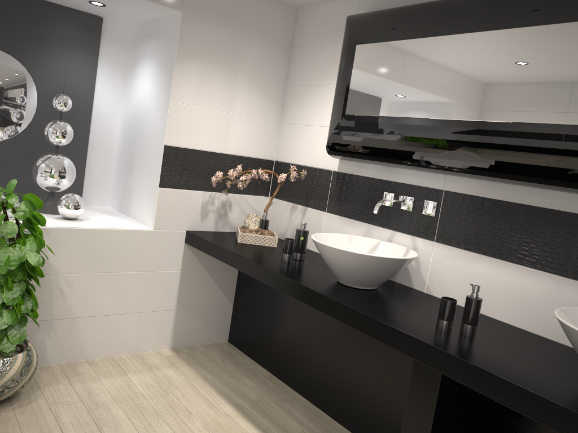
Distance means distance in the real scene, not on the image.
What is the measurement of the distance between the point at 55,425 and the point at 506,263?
2291 mm

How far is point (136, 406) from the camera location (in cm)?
270

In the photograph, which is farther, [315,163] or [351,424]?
[315,163]

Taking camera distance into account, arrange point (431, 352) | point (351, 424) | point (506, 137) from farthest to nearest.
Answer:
point (351, 424) > point (506, 137) > point (431, 352)

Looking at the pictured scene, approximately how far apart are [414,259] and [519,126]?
79 centimetres

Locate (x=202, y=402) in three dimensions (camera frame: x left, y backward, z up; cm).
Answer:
(49, -284, -115)

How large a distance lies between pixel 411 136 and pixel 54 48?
8.36 feet

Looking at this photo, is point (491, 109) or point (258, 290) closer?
point (491, 109)

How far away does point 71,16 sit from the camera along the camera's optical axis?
3.51m

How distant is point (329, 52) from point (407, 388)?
2153 millimetres

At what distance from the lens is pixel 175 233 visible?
3.37 metres

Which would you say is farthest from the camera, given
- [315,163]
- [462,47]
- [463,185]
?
[315,163]

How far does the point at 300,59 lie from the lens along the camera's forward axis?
3.62 meters

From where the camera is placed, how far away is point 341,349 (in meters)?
2.87

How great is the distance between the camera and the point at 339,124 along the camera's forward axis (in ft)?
9.51

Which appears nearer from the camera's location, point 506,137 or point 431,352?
point 431,352

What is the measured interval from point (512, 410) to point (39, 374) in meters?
2.50

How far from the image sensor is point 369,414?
2676mm

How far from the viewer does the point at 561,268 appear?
2.14 meters

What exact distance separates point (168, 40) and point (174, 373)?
84.1 inches

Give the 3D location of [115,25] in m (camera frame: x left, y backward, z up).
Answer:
(1.29, -3.72, 1.30)

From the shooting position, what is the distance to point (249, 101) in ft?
11.7

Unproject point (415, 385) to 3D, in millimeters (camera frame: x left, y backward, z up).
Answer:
(-483, -1907, -707)
